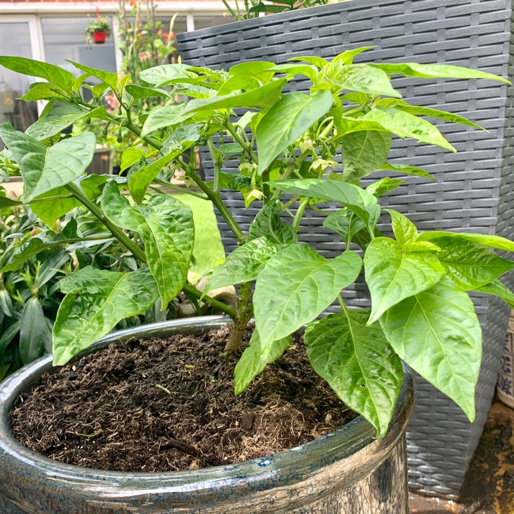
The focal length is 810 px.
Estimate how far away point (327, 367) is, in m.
0.678
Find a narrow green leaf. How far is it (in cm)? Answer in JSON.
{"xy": [439, 340], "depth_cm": 60.0}
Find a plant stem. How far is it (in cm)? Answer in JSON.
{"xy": [137, 249], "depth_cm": 74.6}
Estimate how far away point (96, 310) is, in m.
0.682
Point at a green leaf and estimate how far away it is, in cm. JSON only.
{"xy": [214, 102], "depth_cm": 55.6}
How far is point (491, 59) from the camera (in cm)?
93.8
